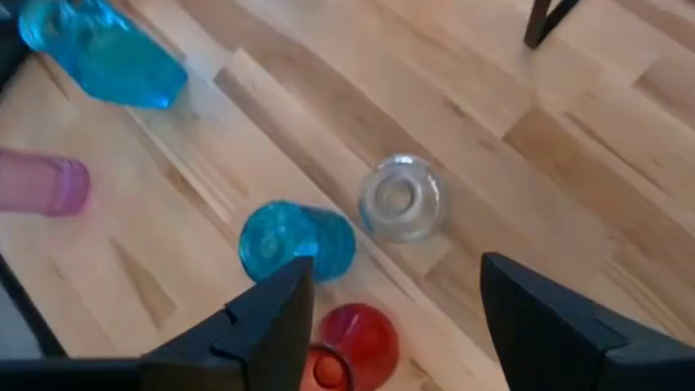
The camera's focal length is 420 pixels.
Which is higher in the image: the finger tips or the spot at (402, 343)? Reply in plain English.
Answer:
The finger tips are higher in the image.
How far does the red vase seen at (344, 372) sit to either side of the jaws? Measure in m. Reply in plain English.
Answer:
To be in line with the red vase seen at (344, 372), the fingertips should slide 0.020 m left.
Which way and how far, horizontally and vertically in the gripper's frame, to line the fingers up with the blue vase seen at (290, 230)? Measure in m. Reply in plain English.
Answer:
To center the blue vase seen at (290, 230) on the tool axis, the gripper moves 0.057 m left and 0.061 m down.
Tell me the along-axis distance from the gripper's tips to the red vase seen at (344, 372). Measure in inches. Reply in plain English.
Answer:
The forward offset of the red vase seen at (344, 372) from the gripper's fingertips along the gripper's axis is 4.0 in.
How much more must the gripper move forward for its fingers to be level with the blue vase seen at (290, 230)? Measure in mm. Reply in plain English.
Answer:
The forward distance from the fingertips along the gripper's pointing direction to the blue vase seen at (290, 230) is 157 mm.
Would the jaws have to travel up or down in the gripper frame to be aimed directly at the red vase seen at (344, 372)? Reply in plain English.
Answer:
For pointing at the red vase seen at (344, 372), the required vertical shift in the gripper's frame is down.
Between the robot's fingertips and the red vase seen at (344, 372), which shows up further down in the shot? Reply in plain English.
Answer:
In the shot, the red vase seen at (344, 372) appears further down.
